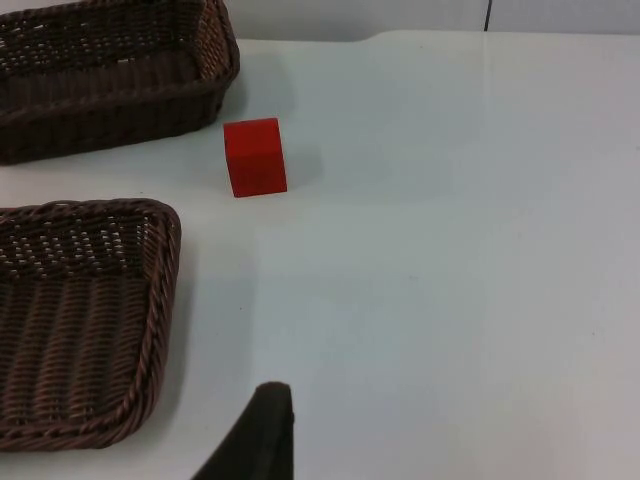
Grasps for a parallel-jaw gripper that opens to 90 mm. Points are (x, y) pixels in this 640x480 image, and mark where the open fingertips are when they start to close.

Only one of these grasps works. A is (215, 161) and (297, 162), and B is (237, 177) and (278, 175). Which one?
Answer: A

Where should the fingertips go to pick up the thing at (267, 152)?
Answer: [[218, 167], [295, 159]]

